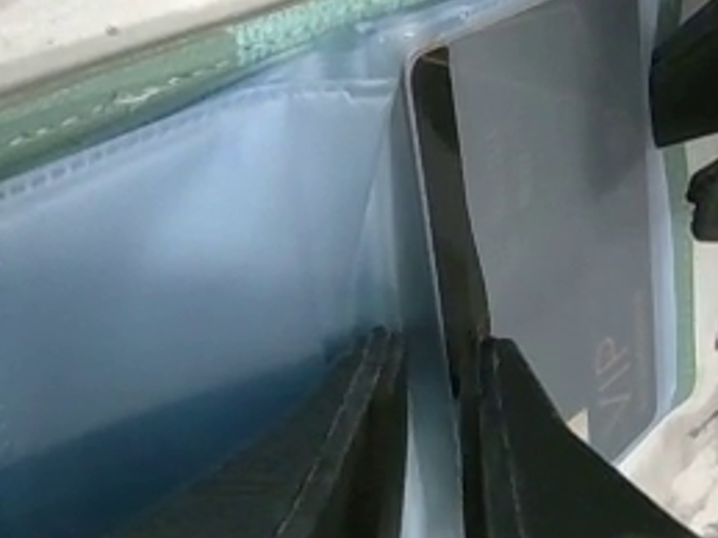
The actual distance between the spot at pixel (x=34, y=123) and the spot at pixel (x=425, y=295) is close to 6.2 centimetres.
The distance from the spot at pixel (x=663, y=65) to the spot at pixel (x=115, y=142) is 10.3 centimetres.
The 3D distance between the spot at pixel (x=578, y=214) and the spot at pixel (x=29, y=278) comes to 9.4 centimetres.
